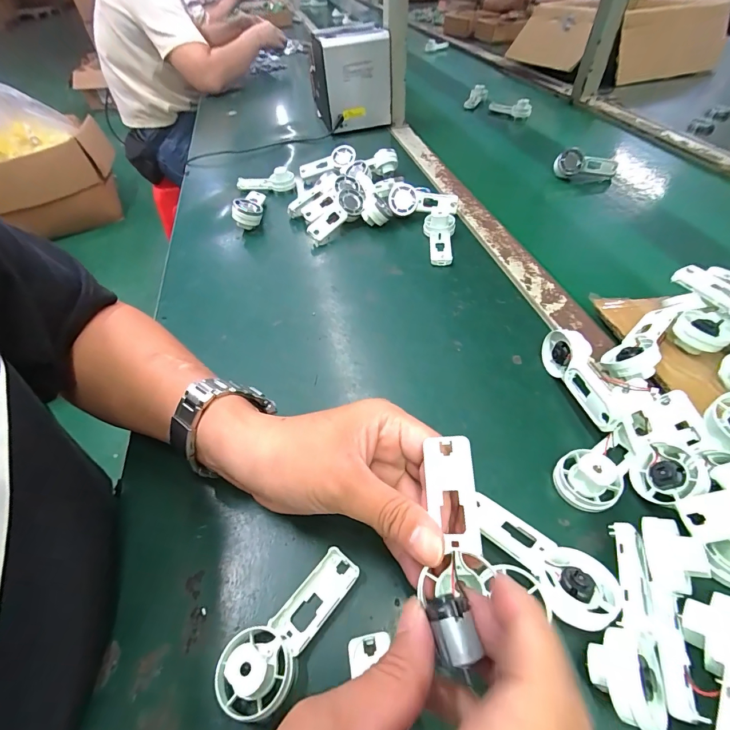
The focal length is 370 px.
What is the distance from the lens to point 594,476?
0.793 feet

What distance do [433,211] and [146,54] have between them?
1.05 m

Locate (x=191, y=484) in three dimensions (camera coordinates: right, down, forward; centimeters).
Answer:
(-13.4, 9.3, 28.9)

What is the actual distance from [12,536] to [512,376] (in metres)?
0.35

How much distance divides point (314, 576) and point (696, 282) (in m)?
0.39

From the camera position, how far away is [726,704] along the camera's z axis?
165 millimetres

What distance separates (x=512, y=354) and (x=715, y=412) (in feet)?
0.47

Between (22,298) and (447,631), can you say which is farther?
(22,298)

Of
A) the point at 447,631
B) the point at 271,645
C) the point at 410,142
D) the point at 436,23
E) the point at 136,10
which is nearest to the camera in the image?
the point at 447,631

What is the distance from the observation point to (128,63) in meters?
1.01

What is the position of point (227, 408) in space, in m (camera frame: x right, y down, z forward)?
(-0.088, 0.028, 0.238)

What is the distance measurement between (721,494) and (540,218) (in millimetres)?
563

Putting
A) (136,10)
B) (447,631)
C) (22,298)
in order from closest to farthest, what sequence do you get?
(447,631) < (22,298) < (136,10)

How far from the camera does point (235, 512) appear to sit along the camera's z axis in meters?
0.27

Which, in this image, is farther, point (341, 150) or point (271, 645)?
point (341, 150)

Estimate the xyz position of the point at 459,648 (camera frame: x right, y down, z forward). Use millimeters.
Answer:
(36, 107, 140)

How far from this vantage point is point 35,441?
0.20 meters

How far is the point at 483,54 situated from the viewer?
1187 millimetres

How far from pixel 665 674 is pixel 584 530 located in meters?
0.07

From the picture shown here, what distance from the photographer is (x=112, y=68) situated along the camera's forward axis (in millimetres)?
1030

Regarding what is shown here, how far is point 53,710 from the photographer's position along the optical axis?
20.9cm

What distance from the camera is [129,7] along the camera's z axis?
93.3cm

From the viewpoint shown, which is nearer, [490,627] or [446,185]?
[490,627]
